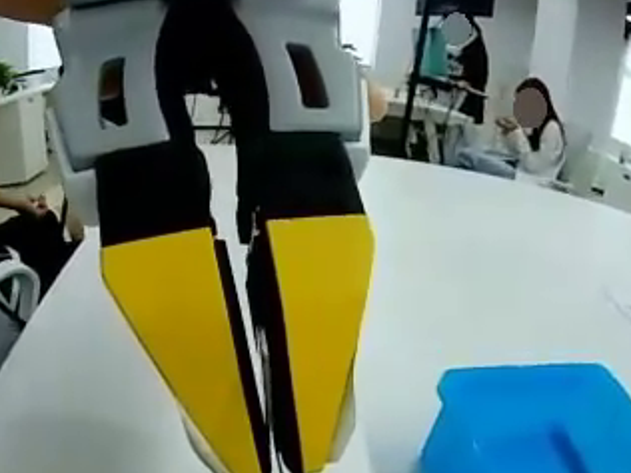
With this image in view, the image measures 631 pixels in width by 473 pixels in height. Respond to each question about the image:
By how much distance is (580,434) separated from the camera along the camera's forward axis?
0.649 ft

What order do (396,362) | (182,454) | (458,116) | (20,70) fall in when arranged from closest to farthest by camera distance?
(182,454)
(396,362)
(458,116)
(20,70)

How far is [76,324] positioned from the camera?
0.826ft

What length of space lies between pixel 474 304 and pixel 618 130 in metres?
4.898

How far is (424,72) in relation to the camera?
6.027 feet

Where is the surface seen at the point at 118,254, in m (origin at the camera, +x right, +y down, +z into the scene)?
(-0.034, 0.002, 0.069)

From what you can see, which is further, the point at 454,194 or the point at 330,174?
the point at 454,194

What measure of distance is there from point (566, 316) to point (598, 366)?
0.173 m

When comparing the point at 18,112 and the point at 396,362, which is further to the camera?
the point at 18,112

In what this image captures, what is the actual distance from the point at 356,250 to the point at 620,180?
3553mm

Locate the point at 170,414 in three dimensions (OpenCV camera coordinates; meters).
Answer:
(-0.076, 0.091, 0.197)

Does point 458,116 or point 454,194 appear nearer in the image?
point 454,194

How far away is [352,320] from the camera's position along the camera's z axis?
75mm

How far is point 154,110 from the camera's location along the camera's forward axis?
85 mm

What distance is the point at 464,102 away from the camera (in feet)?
7.557

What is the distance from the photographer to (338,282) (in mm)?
76

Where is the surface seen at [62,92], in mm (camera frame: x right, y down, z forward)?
(-58, -38, 84)

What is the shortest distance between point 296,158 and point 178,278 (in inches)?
1.37

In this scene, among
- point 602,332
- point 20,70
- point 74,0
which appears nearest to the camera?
point 74,0

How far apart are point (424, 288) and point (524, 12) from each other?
497.9 cm

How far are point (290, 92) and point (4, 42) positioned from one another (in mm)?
5025

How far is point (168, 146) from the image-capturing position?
8.1 centimetres

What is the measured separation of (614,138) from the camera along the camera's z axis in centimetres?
373.1
